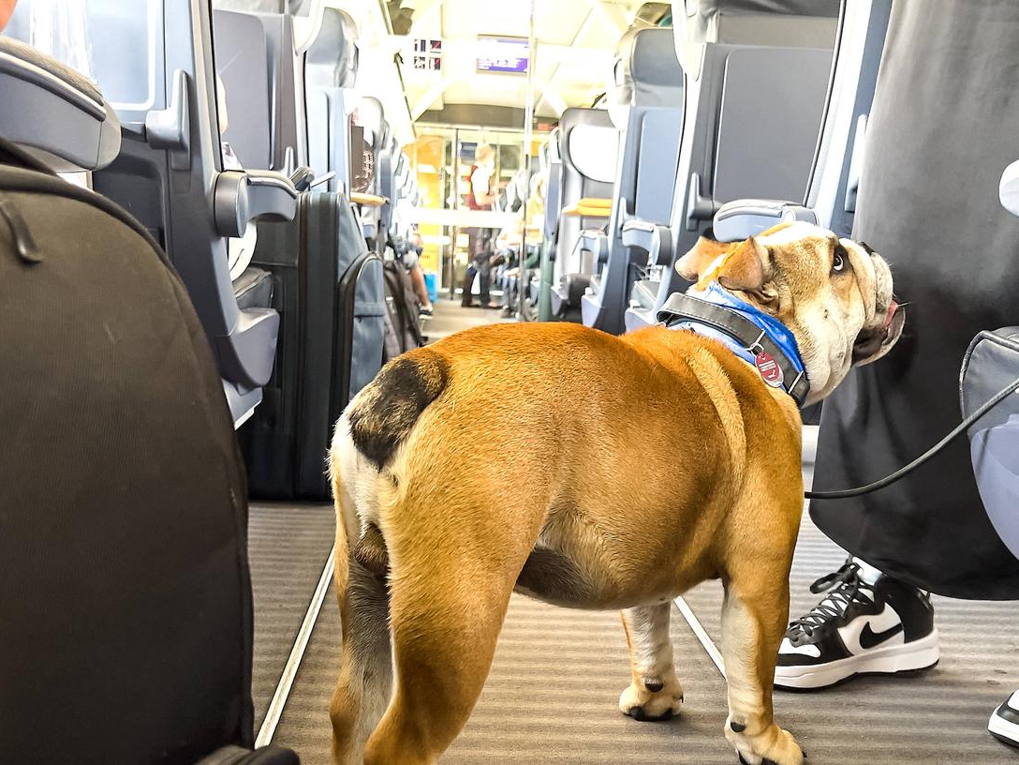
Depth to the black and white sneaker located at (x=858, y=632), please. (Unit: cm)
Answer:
117
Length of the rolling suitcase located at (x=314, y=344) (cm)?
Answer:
54
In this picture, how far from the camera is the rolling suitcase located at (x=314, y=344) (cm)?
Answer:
166
